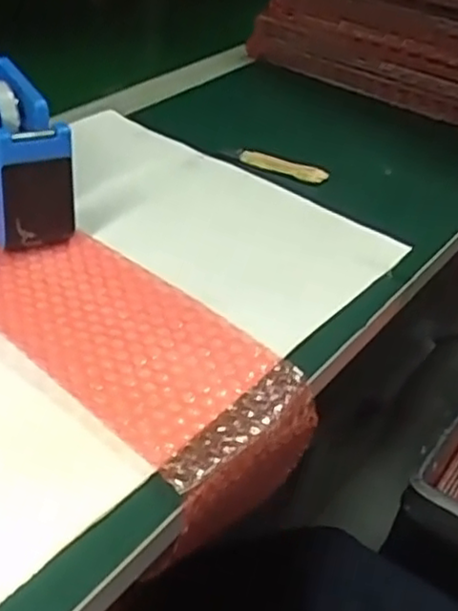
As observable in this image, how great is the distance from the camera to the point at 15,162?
39.2 centimetres

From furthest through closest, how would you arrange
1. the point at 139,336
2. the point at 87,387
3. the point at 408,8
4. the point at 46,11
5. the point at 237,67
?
the point at 46,11, the point at 237,67, the point at 408,8, the point at 139,336, the point at 87,387

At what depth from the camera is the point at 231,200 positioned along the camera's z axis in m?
0.553

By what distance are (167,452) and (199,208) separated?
0.962ft

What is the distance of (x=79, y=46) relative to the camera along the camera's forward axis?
1.161m

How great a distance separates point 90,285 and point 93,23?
0.862m

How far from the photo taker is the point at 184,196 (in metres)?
0.561

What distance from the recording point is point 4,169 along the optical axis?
1.285ft

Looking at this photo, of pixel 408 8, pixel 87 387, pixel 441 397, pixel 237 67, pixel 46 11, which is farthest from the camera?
pixel 441 397

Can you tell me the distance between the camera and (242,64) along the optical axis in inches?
28.91

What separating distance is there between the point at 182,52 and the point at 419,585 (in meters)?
0.926

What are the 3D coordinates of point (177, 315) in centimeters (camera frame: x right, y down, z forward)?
(-3.0, 0.6, 39.6)

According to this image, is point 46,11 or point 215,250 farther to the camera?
point 46,11

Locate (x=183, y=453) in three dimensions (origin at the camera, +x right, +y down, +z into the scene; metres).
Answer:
(-0.021, 0.069, 0.314)

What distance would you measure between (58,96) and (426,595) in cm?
103.2

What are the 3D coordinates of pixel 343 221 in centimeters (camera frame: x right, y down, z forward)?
(8.2, -6.0, 51.0)

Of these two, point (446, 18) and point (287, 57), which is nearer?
point (446, 18)

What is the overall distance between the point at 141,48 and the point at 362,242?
797 mm

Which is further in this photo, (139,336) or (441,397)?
(441,397)

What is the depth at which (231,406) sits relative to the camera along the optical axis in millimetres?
345

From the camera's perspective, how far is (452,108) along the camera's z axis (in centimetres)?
65.7

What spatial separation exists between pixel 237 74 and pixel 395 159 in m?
0.208

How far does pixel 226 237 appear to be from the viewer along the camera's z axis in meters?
0.579
